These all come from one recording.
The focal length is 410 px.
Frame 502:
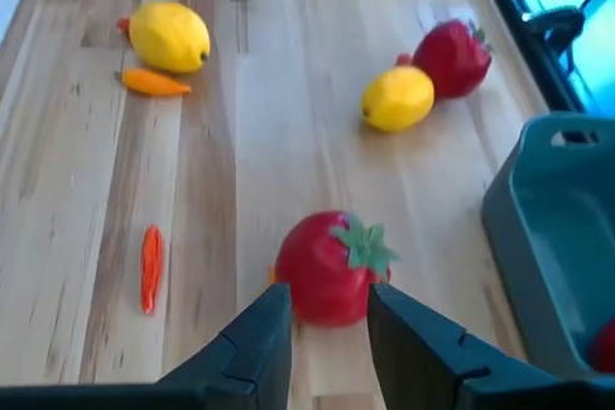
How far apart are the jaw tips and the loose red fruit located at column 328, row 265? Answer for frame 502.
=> 0.110 metres
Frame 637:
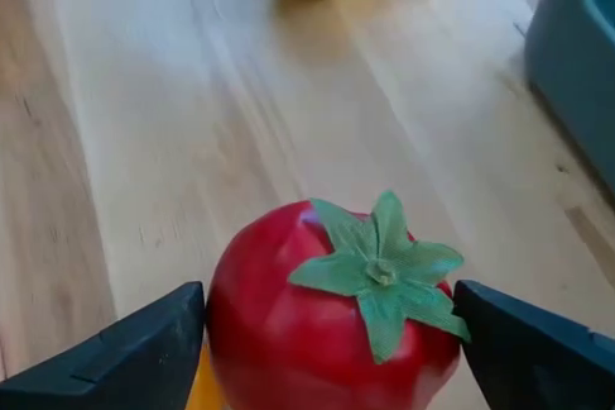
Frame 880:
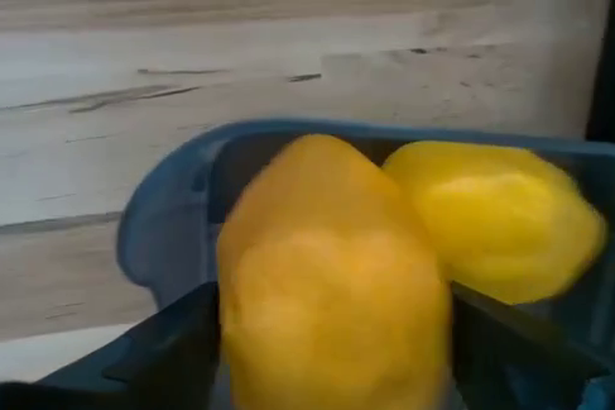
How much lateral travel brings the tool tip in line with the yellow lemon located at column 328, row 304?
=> left by 0.004 metres
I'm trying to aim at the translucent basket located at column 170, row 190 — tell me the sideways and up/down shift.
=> left by 0.053 metres; up by 0.019 metres
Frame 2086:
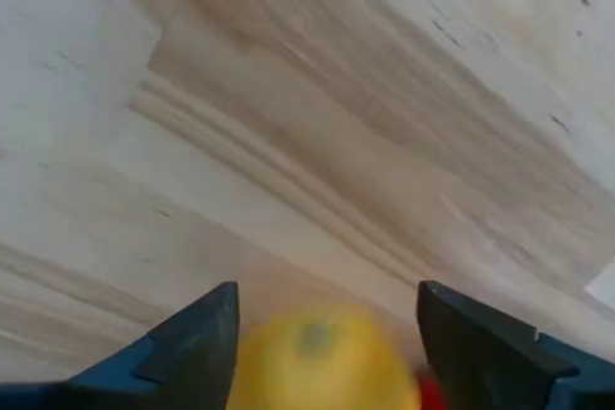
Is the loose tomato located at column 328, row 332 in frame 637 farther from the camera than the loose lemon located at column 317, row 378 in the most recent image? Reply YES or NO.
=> NO
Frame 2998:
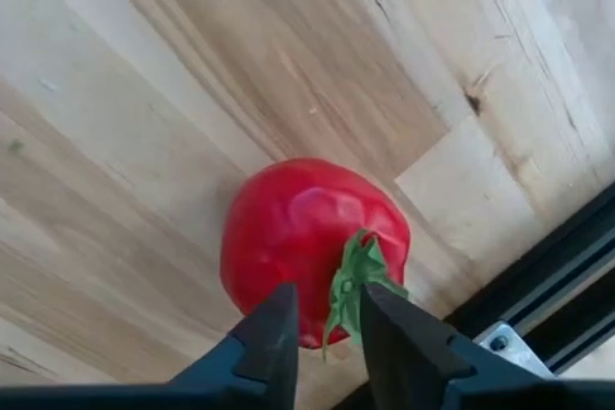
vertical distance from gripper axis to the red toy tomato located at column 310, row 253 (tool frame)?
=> up by 0.004 metres
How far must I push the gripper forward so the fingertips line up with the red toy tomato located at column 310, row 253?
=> 0.020 metres
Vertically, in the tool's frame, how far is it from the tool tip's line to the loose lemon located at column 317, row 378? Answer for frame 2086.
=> down by 0.043 metres
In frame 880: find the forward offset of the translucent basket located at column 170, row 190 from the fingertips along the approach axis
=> 0.037 metres
